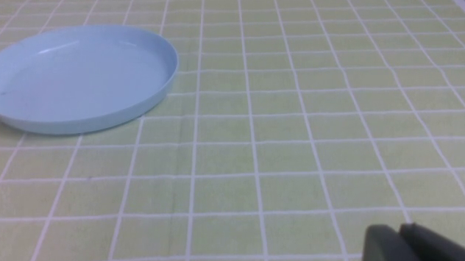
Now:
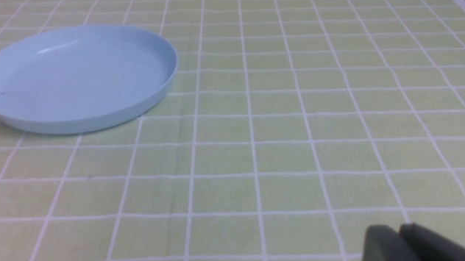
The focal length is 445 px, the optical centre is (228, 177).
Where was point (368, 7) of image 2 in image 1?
[368, 7]
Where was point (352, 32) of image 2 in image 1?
[352, 32]
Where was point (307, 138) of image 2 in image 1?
[307, 138]
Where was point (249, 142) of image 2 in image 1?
[249, 143]
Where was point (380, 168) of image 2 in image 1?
[380, 168]
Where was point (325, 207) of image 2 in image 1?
[326, 207]
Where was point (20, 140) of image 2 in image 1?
[21, 141]
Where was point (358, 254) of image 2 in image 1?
[359, 254]
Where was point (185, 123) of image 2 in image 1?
[185, 123]
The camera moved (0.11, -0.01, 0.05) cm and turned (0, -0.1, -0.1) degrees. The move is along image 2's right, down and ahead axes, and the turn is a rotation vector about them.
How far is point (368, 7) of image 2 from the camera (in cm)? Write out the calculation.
Same point in image 1: (368, 7)
Lens distortion: small
Without the rotation = (368, 7) rotated by (0, 0.1, 0.1) degrees = (369, 7)
Shift in x = 369 - 368 = 1 px, too small to triangulate
Estimated depth ~ 58.1 cm
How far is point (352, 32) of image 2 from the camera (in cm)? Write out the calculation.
Same point in image 1: (352, 32)
Lens distortion: small
Without the rotation = (352, 32) rotated by (0, 0.1, 0.1) degrees = (353, 32)
Shift in x = 353 - 352 = 1 px, too small to triangulate
Estimated depth ~ 52.5 cm
